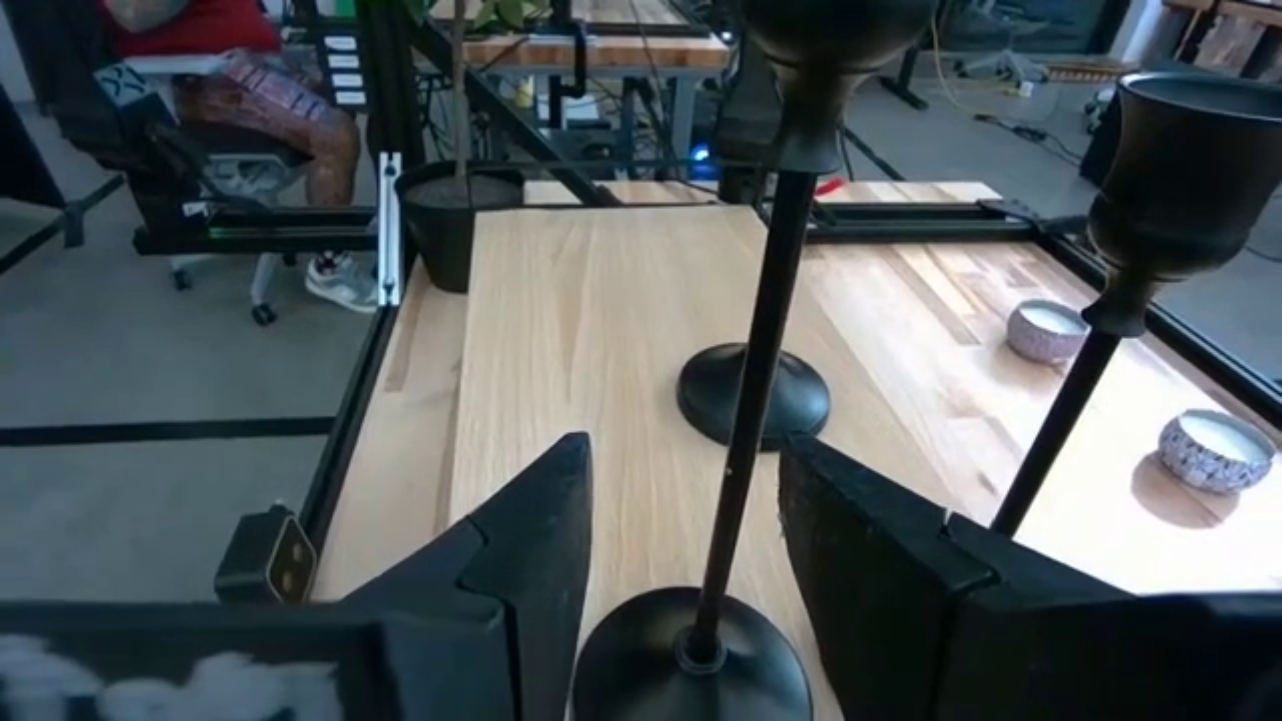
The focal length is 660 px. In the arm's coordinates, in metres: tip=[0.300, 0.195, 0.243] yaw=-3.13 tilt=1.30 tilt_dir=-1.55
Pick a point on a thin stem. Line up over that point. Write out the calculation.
Thin stem: pixel (738, 471)
Going straight down, the gripper lands: below the picture
Error right in the picture ~ 0.009 m
Error up in the picture ~ 0.011 m
Picture right, in the arm's axes = (cos(yaw), sin(yaw)) = (cos(-3.13), sin(-3.13)) = (-1.000, -0.012)
Picture up, in the arm's axes = (-sin(yaw), cos(yaw)) = (0.012, -1.000)
Move = error right * picture right + error up * picture up = 0.009 * (-1.000, -0.012) + 0.011 * (0.012, -1.000) = (-0.009, -0.011) m
New position = tip + move = (0.300, 0.195) + (-0.009, -0.011) = (0.291, 0.184) m
Length of the move = sqrt((-0.009)**2 + (-0.011)**2) = 0.014 m
Lined up before the move (within 0.02 m)? 0.014 < 0.02, so yes
